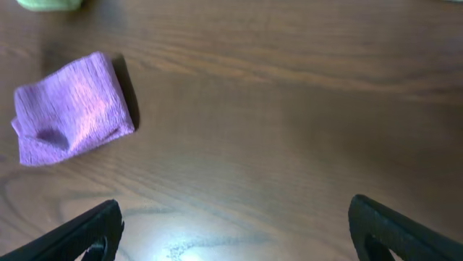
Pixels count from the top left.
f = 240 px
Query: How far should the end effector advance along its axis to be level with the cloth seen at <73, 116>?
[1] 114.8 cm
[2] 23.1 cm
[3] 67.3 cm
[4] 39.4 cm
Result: [2] 23.1 cm
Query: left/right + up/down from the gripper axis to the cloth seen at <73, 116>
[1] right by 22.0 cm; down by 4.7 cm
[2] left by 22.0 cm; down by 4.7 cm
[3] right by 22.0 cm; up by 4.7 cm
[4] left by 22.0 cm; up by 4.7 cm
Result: [2] left by 22.0 cm; down by 4.7 cm
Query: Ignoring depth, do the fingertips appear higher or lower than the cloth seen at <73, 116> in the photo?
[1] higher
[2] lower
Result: [2] lower
